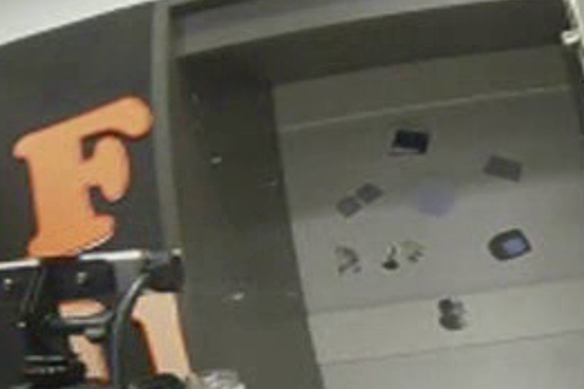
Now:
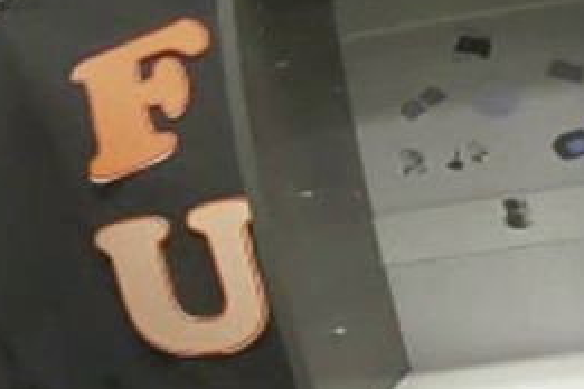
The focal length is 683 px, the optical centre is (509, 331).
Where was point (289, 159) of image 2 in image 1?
[219, 258]
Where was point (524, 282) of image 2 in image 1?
[459, 383]
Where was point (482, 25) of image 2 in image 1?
[420, 119]
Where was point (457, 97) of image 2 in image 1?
[394, 194]
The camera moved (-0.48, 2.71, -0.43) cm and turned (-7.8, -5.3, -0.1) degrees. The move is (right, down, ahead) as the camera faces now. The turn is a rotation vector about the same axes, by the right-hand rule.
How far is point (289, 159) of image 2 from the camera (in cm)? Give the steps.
Same point in image 1: (219, 258)
Lens distortion: too large to triangulate
Depth ~ 63.0 cm
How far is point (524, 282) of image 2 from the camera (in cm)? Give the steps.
Same point in image 1: (459, 383)
Lens distortion: too large to triangulate
Depth ~ 94.0 cm
